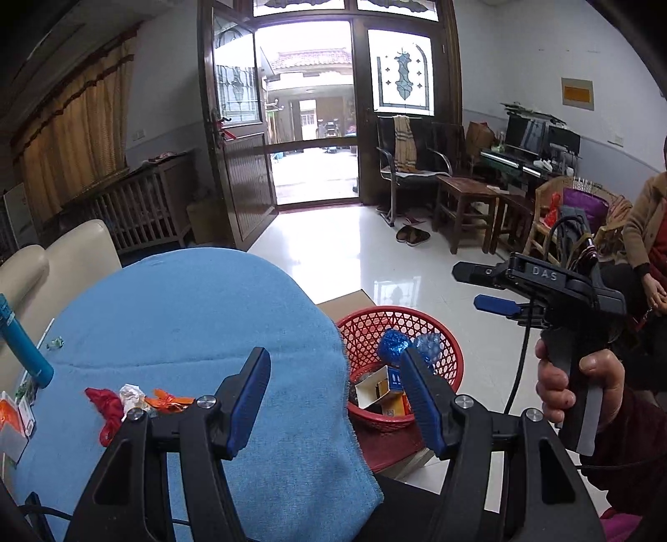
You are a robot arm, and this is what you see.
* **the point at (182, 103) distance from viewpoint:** 1.70 metres
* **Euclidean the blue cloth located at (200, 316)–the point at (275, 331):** 0.16 metres
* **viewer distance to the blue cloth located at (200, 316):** 0.43 metres
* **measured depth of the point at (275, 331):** 0.40 metres
